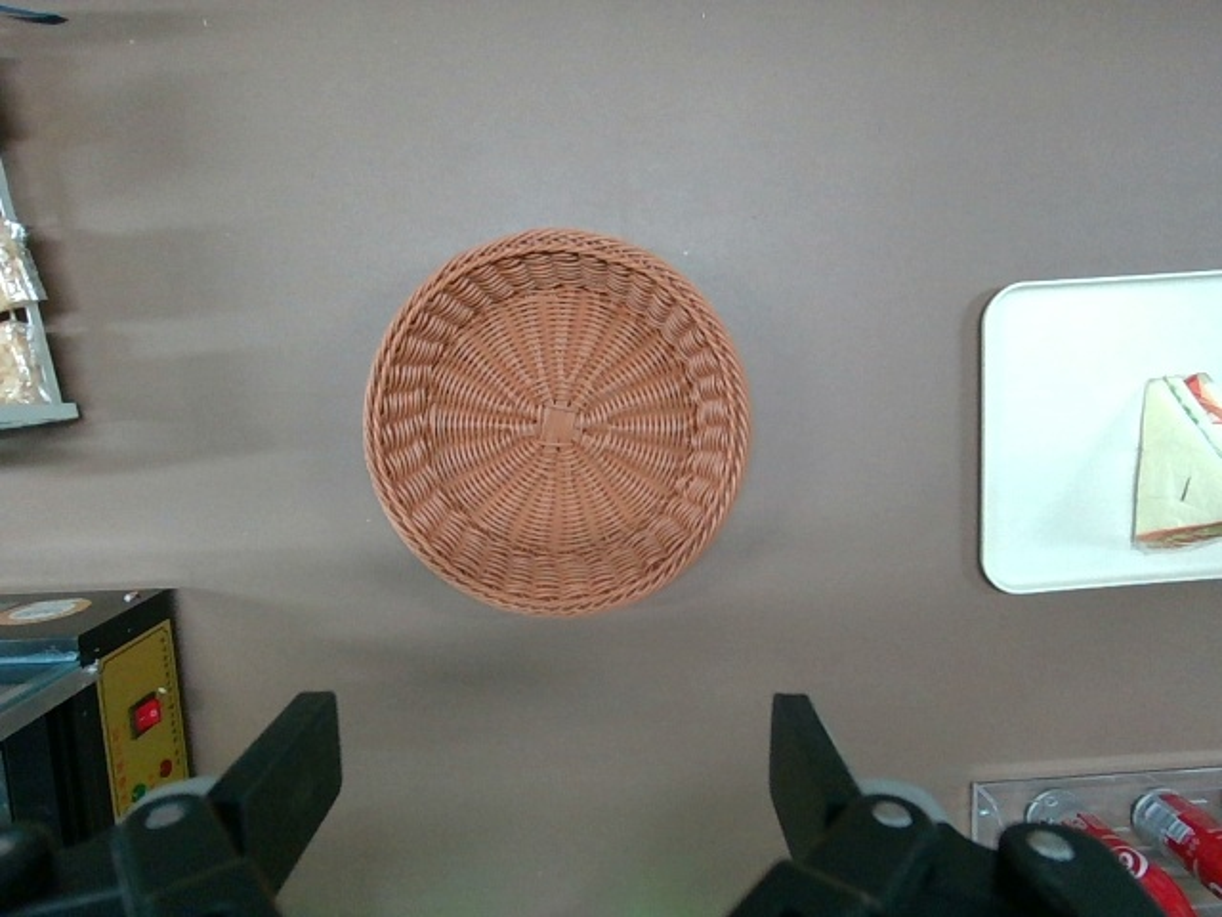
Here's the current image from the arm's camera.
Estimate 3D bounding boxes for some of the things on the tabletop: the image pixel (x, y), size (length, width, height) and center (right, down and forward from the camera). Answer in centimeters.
round wicker basket: [556, 421], [28.5, 28.4, 5.8], [-4.2, -2.6, 59.0] cm

